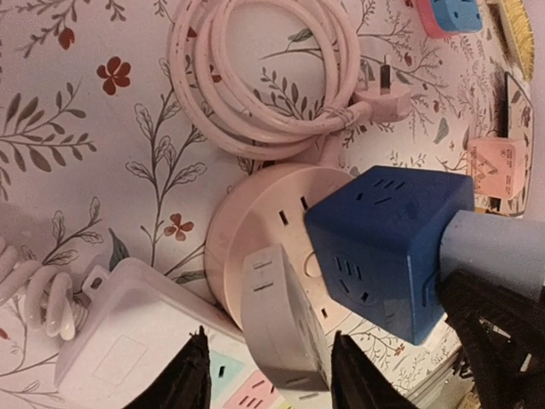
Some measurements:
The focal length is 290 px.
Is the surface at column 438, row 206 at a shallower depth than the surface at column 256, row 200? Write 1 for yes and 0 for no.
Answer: 1
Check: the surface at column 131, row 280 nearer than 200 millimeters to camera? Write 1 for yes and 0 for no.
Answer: 1
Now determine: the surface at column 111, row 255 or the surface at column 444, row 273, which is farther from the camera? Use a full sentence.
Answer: Depth comparison of the surface at column 111, row 255 and the surface at column 444, row 273: the farther is the surface at column 111, row 255.
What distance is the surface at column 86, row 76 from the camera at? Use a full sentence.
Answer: Seen from the camera, the surface at column 86, row 76 lies at a depth of 104 millimeters.
